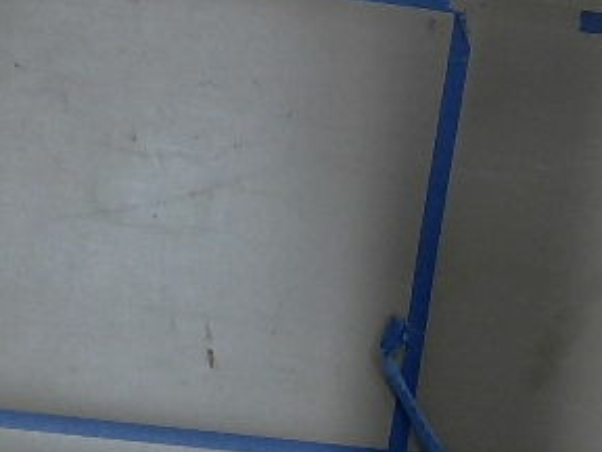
- Please report the distance between the lens and the spot at pixel (x=508, y=72).
- 46.2 cm
- Say the depth of the spot at pixel (x=546, y=214).
- 48.0 cm
- Please compute the straight-line distance between the spot at pixel (x=594, y=195) and the spot at pixel (x=7, y=427).
- 32.4 cm
- How far away from the viewer does the spot at pixel (x=44, y=348) sit?
- 51.4 cm
